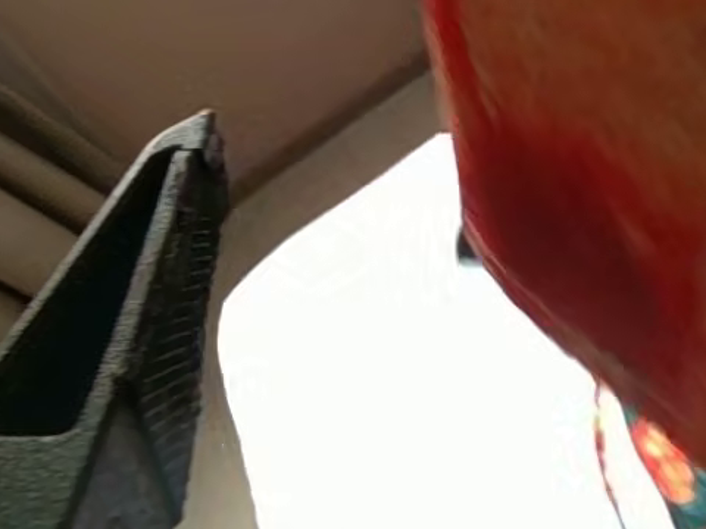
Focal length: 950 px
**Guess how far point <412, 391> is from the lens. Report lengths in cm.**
It's about 80.5 cm away.

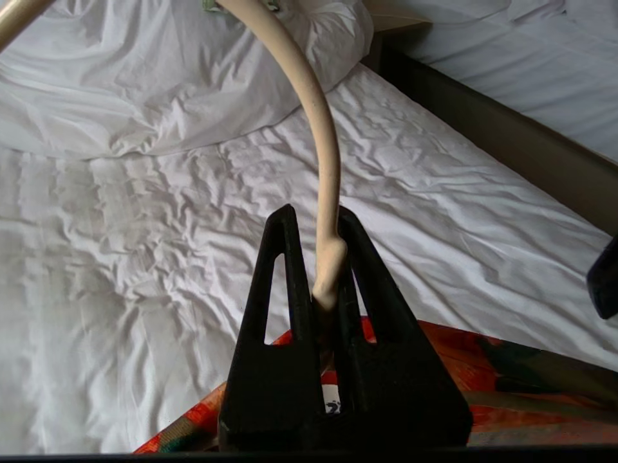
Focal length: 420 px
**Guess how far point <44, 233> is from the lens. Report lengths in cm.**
It's about 63.6 cm away.

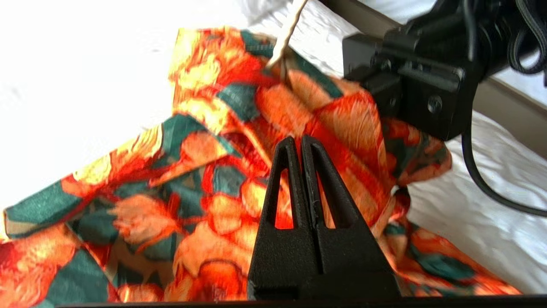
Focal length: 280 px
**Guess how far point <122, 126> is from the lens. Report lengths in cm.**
It's about 61.6 cm away.

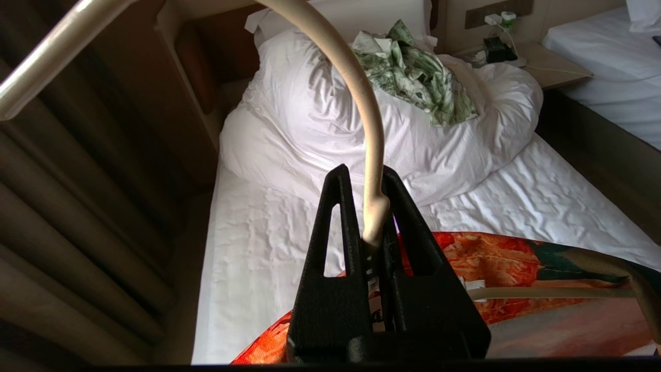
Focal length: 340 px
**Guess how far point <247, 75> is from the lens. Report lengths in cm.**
It's about 167.2 cm away.

